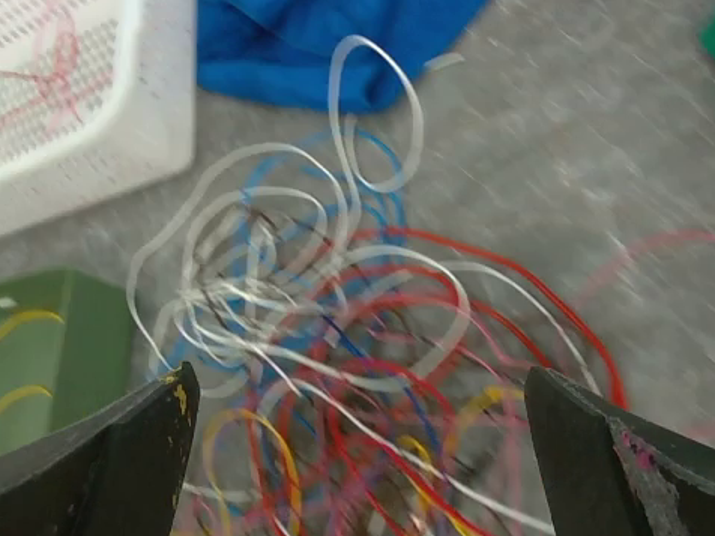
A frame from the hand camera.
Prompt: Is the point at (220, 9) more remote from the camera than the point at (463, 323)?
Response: yes

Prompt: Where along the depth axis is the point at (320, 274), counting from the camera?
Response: 13.8in

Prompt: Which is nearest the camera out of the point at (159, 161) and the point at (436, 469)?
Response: the point at (436, 469)

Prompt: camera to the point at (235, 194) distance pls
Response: 16.0in

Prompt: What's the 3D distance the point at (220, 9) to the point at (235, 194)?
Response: 5.5in

